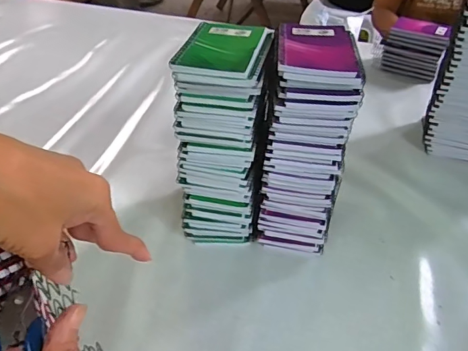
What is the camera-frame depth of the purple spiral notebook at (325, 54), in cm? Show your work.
Edge pixels: (278, 52), (359, 57)
Physical size across the line of sight ~ 9.4 cm
Size in pixels = sqrt((359 - 278)**2 + (57 - 52)**2) = 81 px
Focal length ~ 440 px
Distance from the camera = focal length * physical size / size in pixels = 440 * 9.4 / 81 = 51.1 cm
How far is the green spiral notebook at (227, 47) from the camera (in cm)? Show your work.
Edge pixels: (169, 66), (273, 31)
Physical size across the line of sight ~ 12.4 cm
Size in pixels = sqrt((273 - 169)**2 + (66 - 31)**2) = 110 px
Distance from the camera = focal length * physical size / size in pixels = 440 * 12.4 / 110 = 49.6 cm
